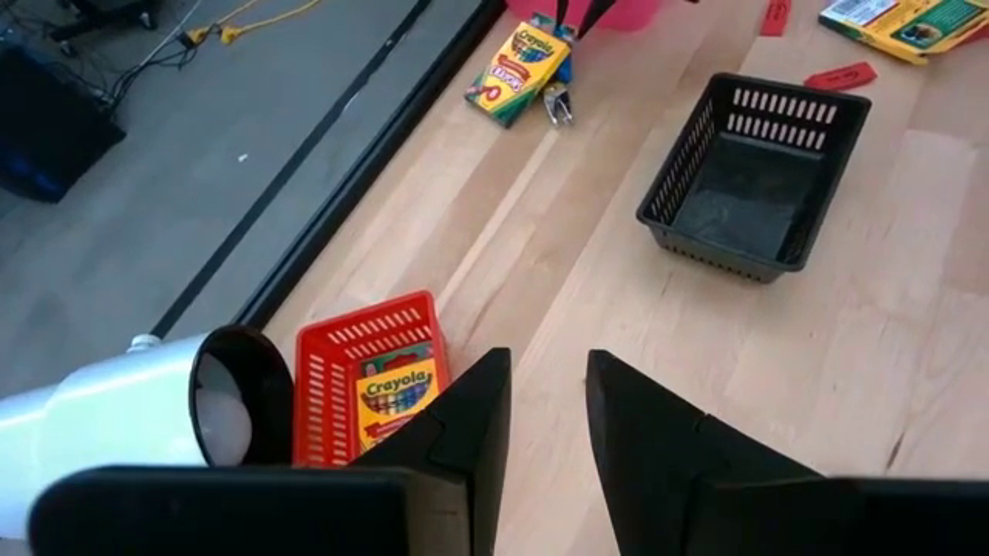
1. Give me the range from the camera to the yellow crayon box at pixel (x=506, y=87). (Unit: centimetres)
Roughly 51.7 cm from the viewpoint.
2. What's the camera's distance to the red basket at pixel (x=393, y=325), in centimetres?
About 39.3 cm from the camera.
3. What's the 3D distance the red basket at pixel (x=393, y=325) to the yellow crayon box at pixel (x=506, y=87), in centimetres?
About 28.1 cm apart.
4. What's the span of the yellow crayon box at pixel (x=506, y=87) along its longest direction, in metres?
Around 0.101 m, longest side.
